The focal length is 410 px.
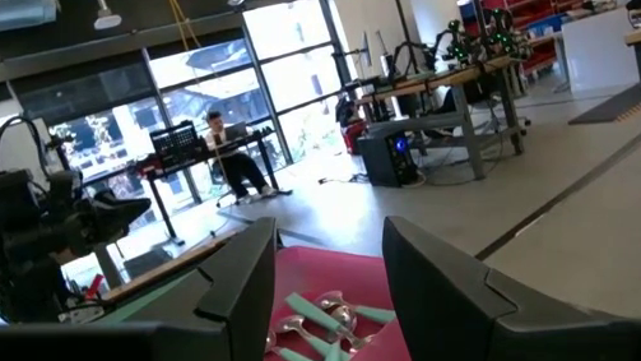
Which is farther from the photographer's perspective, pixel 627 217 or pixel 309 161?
pixel 309 161

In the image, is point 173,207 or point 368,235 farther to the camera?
point 173,207

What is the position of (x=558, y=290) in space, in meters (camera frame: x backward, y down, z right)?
(-1.794, 0.460, 1.000)

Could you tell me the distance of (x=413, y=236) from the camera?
94 millimetres

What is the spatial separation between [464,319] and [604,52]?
5.596m

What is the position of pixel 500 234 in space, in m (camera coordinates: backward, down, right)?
(-2.383, 0.299, 1.007)

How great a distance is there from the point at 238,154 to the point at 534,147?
2.874 m

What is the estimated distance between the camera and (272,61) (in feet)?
17.005

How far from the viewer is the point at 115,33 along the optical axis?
168.84 inches

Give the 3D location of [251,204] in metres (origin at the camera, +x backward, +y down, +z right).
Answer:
(-4.347, 0.252, -0.729)

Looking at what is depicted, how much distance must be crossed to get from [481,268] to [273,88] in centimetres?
530.7

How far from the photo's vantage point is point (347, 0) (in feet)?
16.685

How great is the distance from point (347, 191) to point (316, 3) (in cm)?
289.0

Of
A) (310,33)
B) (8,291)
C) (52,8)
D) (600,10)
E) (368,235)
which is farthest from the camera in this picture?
(310,33)

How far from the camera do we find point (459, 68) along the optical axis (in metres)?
3.334

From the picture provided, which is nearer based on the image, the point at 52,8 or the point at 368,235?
the point at 368,235

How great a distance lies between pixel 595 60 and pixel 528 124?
53.16 inches

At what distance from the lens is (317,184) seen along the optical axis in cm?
441.4

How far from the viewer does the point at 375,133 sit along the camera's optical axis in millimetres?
3681

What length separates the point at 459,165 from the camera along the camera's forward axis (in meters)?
3.779

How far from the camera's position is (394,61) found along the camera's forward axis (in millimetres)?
3929

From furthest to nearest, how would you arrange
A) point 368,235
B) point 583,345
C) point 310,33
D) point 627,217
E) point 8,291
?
point 310,33
point 368,235
point 627,217
point 8,291
point 583,345

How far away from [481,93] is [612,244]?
1875mm
